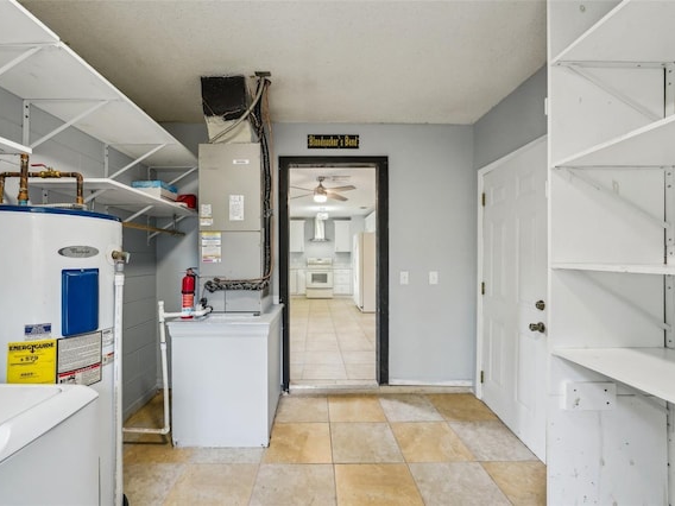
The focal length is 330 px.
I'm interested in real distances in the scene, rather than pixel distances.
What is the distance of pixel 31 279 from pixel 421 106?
2.65m

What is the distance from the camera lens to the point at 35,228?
1.12 meters

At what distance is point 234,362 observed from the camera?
2.08m

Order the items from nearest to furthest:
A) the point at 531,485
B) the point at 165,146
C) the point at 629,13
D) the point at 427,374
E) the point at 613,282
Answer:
the point at 629,13, the point at 613,282, the point at 531,485, the point at 165,146, the point at 427,374

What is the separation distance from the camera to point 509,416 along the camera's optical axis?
2440 millimetres

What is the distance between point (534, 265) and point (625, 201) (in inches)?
35.6

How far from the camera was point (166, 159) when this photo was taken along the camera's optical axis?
102 inches

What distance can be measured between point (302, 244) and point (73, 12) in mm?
7704

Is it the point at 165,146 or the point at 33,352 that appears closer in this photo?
the point at 33,352

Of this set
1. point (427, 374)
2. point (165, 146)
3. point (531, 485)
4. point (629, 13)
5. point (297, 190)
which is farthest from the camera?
point (297, 190)

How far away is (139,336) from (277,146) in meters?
1.97

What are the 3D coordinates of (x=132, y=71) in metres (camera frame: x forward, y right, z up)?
(2.09, -1.32, 1.17)

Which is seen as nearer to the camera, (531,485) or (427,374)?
(531,485)

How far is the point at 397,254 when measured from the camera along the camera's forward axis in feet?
9.95

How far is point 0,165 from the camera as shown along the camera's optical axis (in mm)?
1448

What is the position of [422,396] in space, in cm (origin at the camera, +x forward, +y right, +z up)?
(293, 74, -126)

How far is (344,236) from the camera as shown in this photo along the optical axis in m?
9.42

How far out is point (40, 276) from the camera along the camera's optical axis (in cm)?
114

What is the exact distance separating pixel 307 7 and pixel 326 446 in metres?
2.50

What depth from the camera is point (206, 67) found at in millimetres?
2049

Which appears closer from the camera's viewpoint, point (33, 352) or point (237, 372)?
point (33, 352)

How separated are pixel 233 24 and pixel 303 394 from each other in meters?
2.73

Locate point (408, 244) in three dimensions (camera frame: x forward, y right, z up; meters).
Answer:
(3.04, 0.64, 0.08)
